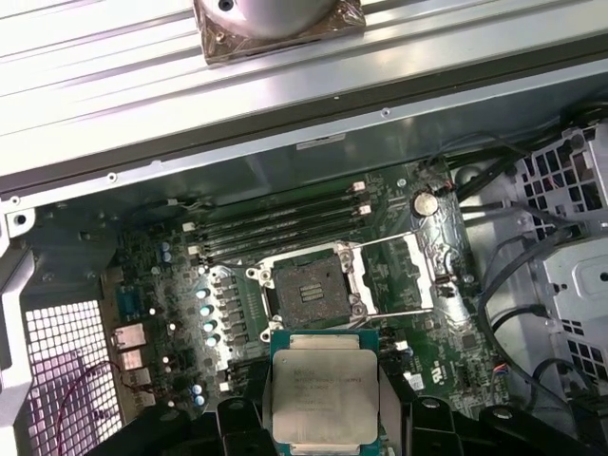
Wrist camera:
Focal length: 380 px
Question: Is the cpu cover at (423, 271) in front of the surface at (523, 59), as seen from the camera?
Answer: no

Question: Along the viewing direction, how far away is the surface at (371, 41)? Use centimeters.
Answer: About 36.2 cm.

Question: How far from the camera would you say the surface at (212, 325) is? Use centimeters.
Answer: Roughly 31.8 cm from the viewpoint.

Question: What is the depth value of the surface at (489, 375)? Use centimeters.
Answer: Roughly 31.7 cm.

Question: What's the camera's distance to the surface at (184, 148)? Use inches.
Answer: 7.2 in from the camera.

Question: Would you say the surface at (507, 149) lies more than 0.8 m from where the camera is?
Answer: no

